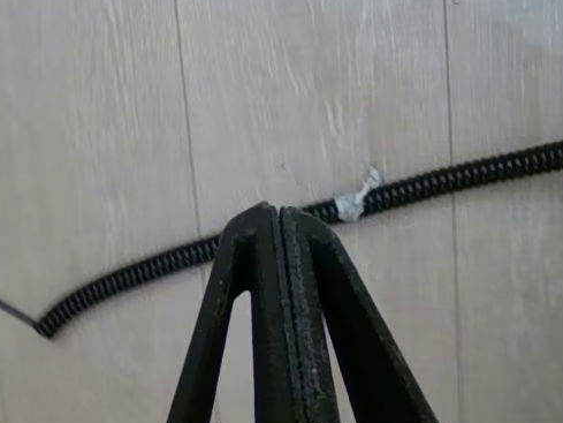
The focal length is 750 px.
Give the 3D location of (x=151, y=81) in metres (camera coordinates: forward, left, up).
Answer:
(0.618, 0.109, 0.106)

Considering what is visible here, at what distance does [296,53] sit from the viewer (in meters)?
0.60

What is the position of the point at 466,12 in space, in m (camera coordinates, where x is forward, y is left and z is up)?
(0.587, -0.136, 0.148)

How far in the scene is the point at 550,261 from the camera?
0.60 m

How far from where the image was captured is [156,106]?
24.41 inches

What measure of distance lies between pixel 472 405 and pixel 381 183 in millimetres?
197

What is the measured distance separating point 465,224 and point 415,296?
7.0cm

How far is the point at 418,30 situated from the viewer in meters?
0.59

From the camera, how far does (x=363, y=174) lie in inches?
24.01

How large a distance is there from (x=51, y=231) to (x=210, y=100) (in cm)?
18.1

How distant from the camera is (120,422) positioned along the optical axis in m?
0.66

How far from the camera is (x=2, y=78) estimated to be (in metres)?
0.63

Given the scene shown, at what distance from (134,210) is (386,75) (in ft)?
0.77

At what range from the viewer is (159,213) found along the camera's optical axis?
0.63m

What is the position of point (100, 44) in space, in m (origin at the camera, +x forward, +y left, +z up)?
(0.618, 0.151, 0.137)

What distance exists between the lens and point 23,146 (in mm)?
636

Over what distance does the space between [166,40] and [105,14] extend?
0.06 m

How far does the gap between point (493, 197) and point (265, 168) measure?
0.589 ft
